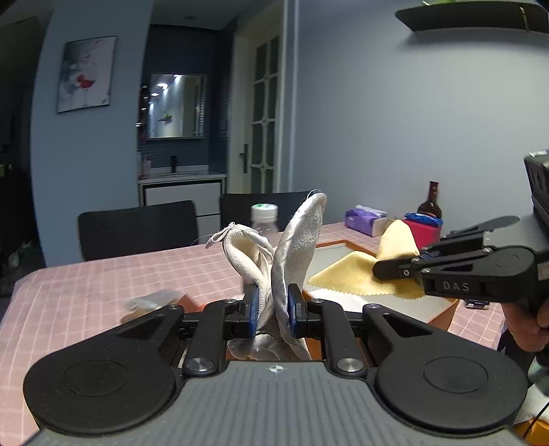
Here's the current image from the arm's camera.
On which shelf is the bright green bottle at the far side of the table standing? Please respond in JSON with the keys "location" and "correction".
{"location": "on the table, not on a shelf", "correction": "The bottle is dark brown rather than bright green."}

Need depth of the point at x=249, y=98 from the camera.
Close to 200.3 centimetres.

The spot seen at x=292, y=247 is how far from the brown bottle seen at x=431, y=202?
Approximately 84.9 centimetres.

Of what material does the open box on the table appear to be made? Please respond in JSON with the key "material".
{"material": "cardboard"}

Estimate the extra distance from the camera to the brown bottle seen at x=431, y=202 compared with the yellow cloth seen at x=364, y=278.
55.1 centimetres behind.

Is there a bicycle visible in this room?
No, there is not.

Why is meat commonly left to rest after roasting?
Resting helps the meat retain its juices when it is carved.

